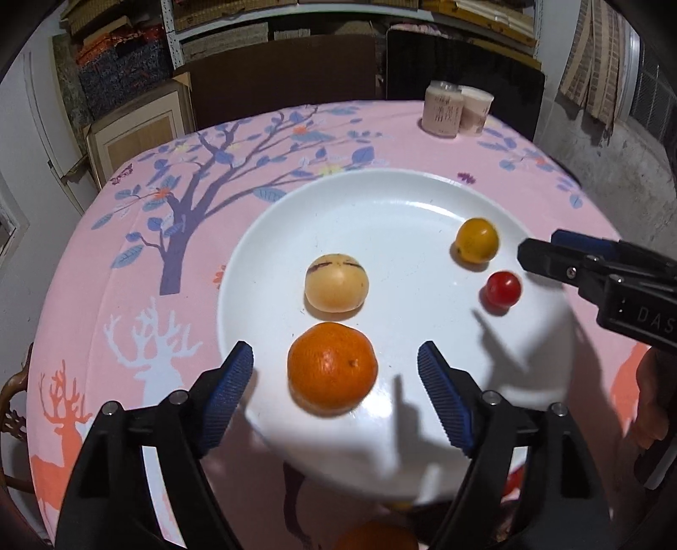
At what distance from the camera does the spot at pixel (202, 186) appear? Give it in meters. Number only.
0.284
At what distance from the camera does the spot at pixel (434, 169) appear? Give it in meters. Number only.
0.299
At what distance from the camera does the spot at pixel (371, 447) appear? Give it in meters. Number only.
0.123
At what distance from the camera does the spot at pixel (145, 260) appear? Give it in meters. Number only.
0.216
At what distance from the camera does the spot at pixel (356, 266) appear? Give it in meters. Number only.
0.163
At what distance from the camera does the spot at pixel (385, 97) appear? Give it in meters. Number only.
0.963
